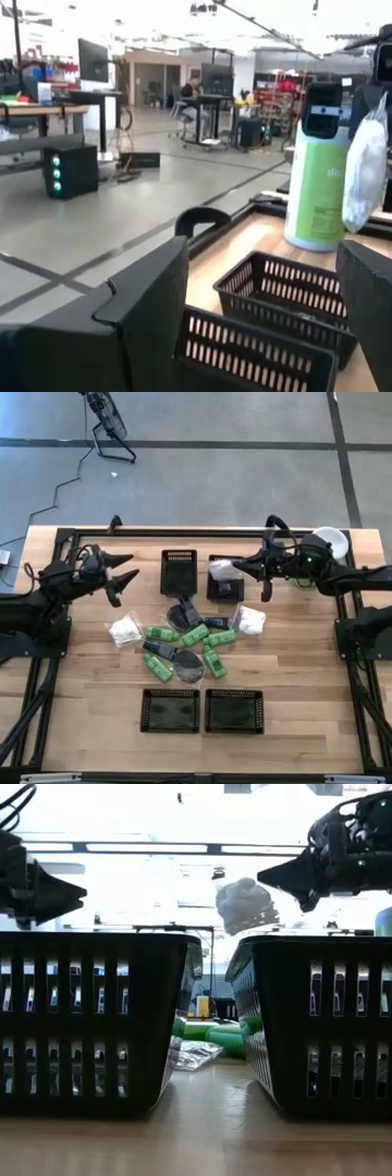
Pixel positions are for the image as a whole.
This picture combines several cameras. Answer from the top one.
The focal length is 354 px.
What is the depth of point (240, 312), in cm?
37.1
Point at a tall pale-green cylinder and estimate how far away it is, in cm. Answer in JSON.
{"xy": [319, 179], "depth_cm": 57.7}
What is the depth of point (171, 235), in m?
2.822
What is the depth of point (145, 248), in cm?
257.0
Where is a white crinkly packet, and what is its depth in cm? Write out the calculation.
Pixel: (365, 173)
Edges: (346, 160), (387, 163)
Apparent span = √((387 − 346)² + (163 − 160)²) = 41 px
Real span ≈ 3.3 cm
Distance = focal length × real span / apparent span = 354 × 3.3 / 41 = 28.5 cm
